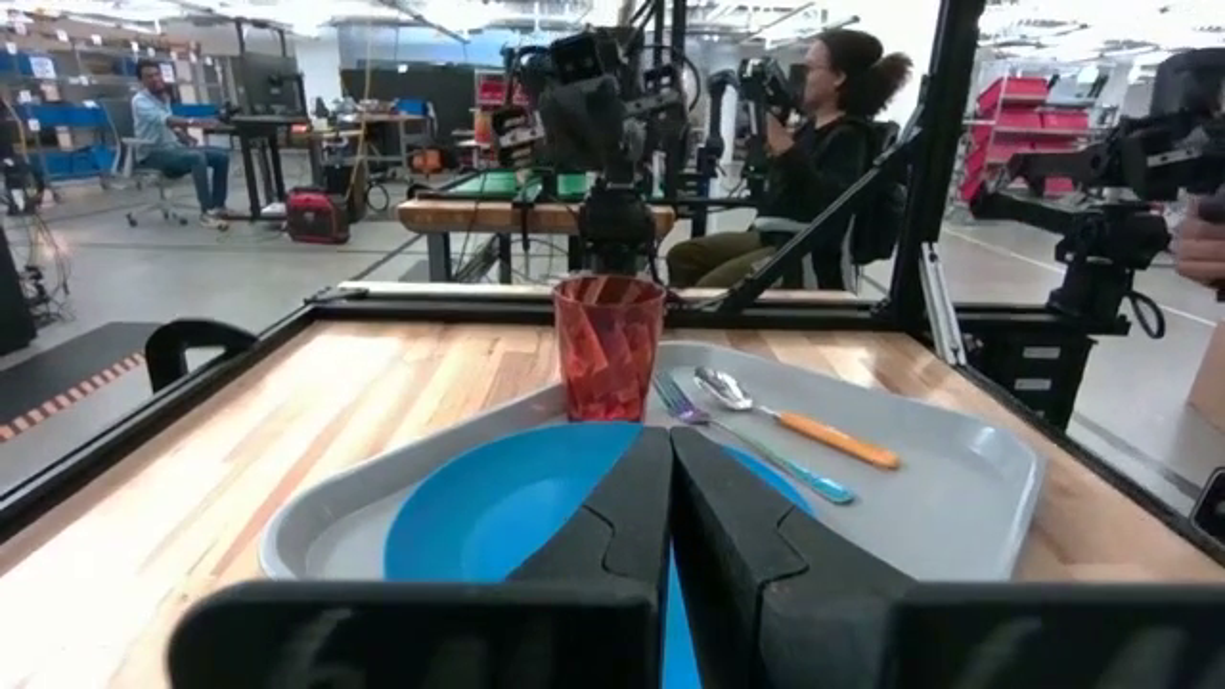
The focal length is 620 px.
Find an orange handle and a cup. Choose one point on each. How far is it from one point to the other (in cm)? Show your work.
Orange handle: at (883, 458), depth ≈ 46.6 cm
Cup: at (609, 322), depth ≈ 47.0 cm
Gap in the image plane ≈ 23.1 cm
Depth gap = 47.0 - 46.6 = 0.4 cm
Straight-line distance = √(gap in the image plane² + depth gap²) = √(23.1² + 0.4²) = 23.1 cm
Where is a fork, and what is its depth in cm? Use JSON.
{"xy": [686, 412], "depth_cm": 53.5}
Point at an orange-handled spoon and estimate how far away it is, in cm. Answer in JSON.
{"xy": [712, 379], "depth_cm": 59.4}
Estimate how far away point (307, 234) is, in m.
5.039
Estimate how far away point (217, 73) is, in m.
5.055
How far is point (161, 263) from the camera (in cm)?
426.1
